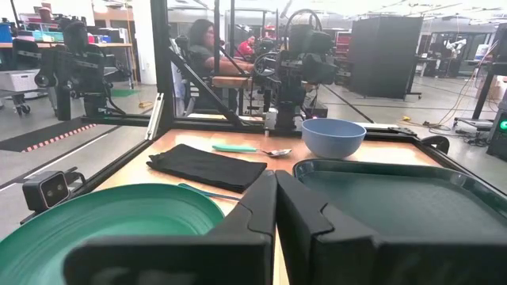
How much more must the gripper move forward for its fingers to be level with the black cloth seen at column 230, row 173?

0.353 m

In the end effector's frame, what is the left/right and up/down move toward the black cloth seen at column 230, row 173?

left by 0.055 m / down by 0.179 m

